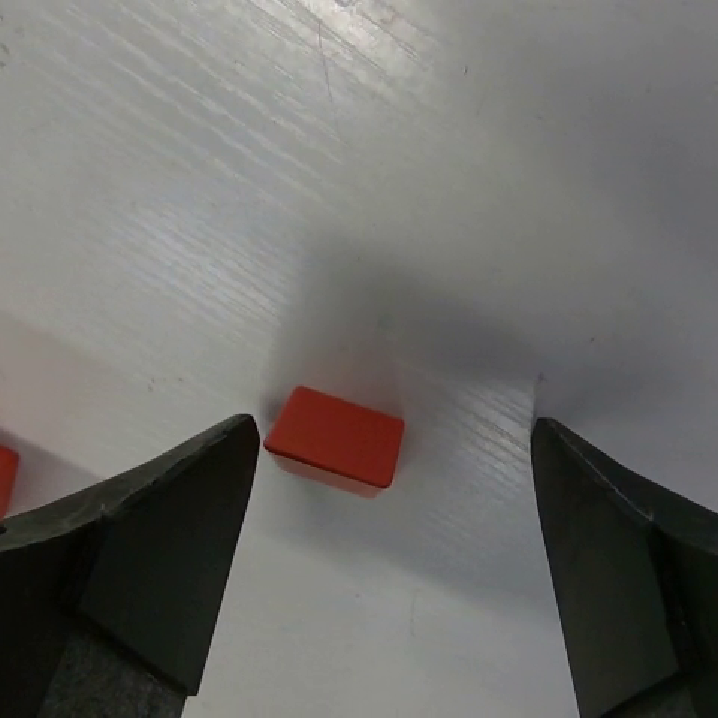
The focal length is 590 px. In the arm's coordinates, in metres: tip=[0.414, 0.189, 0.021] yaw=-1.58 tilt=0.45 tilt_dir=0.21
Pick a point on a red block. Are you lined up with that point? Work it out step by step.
Red block: pixel (329, 440)
Going straight down, the gripper lands at: (391, 430)
Offset right in the image ≈ -0.013 m
Offset up in the image ≈ 0.003 m
Image right, in the arm's axes = (cos(yaw), sin(yaw)) = (cos(-1.58), sin(-1.58)) = (-0.009, -1.000)
Image up, in the arm's axes = (-sin(yaw), cos(yaw)) = (1.000, -0.009)
Move = offset right × image right + offset up × image up = -0.013 × (-0.009, -1.000) + 0.003 × (1.000, -0.009) = (0.003, 0.013) m
Goal = tip + move = (0.414, 0.189) + (0.003, 0.013) = (0.417, 0.202) m
Distance to move = √(0.003² + 0.013²) = 0.013 m
Lined up (within 0.02 m)? 0.013 < 0.02, so yes
